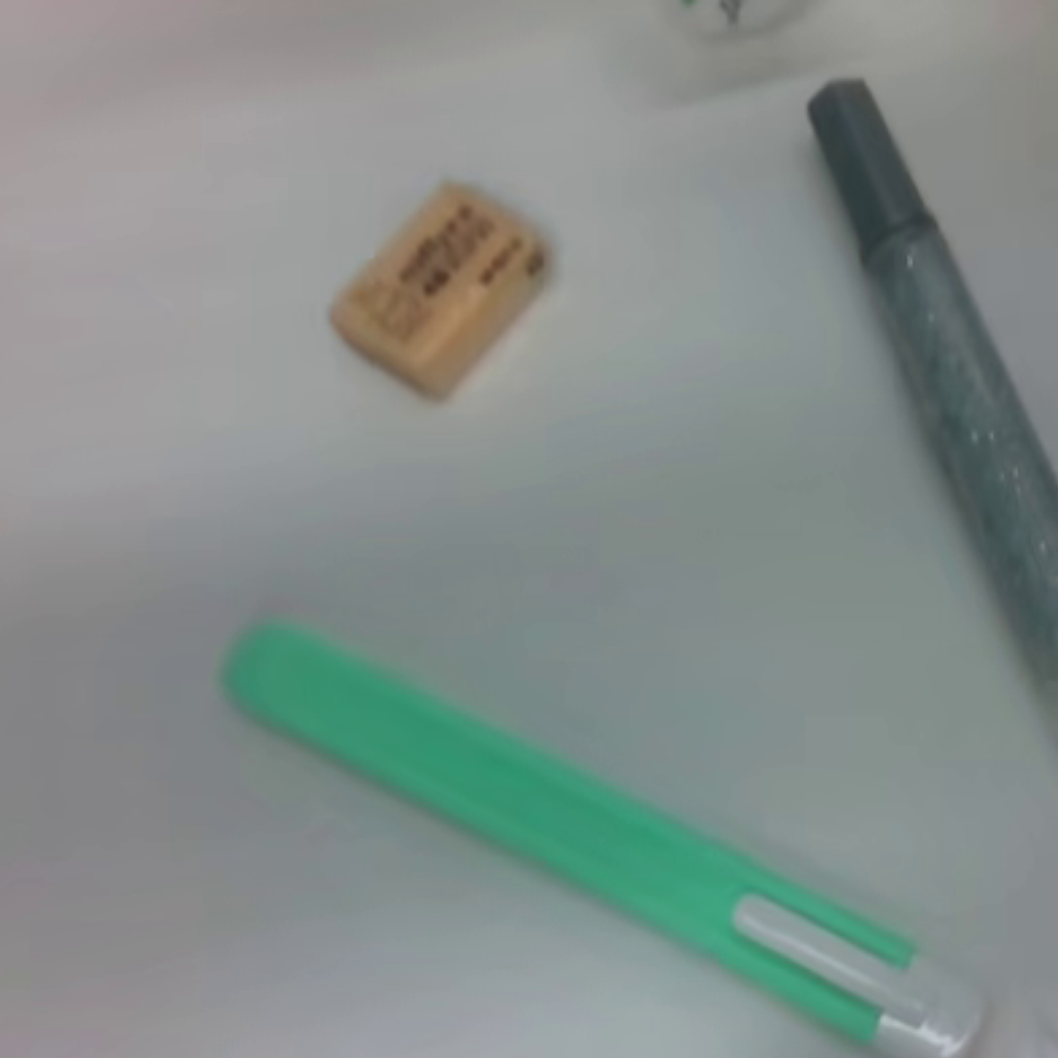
Q1. What would the eraser at [464, 267] measure tip to tip, in mm?
A1. My estimate is 33 millimetres.

Q2. Edge to edge, how wide is the eraser at [464, 267], in mm?
A2. I'd put it at 23 millimetres.

Q3. Give the depth of the eraser at [464, 267] relative to the camera. I need it in mm.
A3. Its depth is about 268 millimetres.

